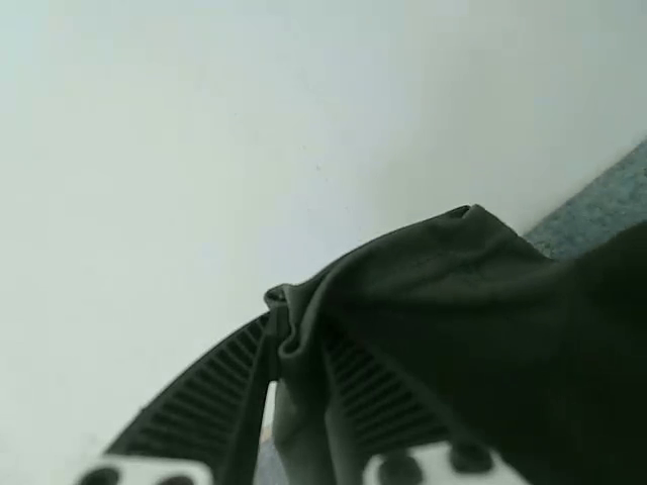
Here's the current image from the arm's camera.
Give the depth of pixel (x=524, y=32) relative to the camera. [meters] 0.332m
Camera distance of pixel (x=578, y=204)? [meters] 0.401m
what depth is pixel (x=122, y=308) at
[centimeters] 38.7cm
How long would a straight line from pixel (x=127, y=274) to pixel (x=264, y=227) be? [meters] 0.117m
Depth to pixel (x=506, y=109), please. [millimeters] 358mm
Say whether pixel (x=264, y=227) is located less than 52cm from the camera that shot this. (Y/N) Y
